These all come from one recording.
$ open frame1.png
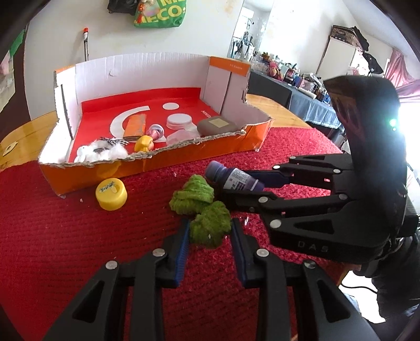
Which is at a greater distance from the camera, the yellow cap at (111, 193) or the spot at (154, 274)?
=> the yellow cap at (111, 193)
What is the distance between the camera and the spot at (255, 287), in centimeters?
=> about 6cm
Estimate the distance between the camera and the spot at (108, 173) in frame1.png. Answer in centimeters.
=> about 12cm
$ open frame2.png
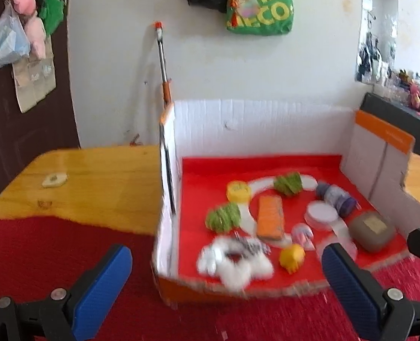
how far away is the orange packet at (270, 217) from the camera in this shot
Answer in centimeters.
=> about 24cm
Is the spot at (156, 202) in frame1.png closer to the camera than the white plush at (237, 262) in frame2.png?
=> yes
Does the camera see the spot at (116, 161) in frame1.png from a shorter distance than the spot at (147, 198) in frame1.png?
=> yes
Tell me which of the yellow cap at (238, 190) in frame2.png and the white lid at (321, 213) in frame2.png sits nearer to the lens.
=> the white lid
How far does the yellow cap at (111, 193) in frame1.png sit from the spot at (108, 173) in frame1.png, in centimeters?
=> about 2cm
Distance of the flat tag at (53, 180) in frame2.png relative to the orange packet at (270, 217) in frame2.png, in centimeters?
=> about 35cm
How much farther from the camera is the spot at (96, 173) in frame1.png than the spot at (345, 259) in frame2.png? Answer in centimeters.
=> 3cm
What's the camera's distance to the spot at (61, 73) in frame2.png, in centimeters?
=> about 109cm
